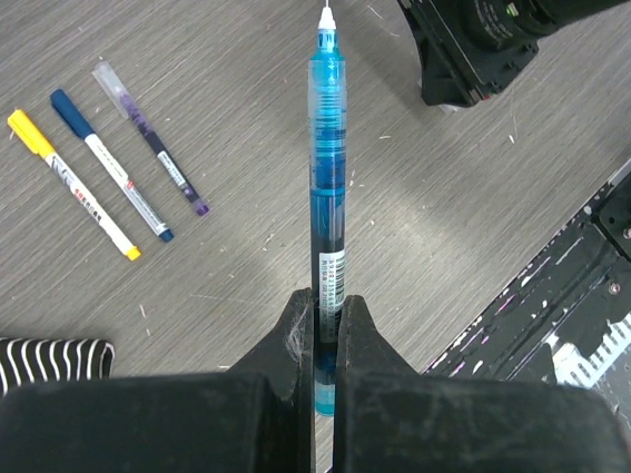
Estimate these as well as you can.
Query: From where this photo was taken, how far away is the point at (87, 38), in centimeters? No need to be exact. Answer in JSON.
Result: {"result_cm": 35}
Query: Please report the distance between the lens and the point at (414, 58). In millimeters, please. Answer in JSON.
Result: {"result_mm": 395}
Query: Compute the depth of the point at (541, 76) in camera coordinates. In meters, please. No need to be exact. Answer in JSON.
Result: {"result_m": 0.41}
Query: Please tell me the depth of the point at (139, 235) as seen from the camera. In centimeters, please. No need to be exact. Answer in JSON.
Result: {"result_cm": 35}
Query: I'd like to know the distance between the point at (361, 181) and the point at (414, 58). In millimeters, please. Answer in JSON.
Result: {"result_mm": 125}
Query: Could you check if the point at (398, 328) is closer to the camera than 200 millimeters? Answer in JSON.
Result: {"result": false}
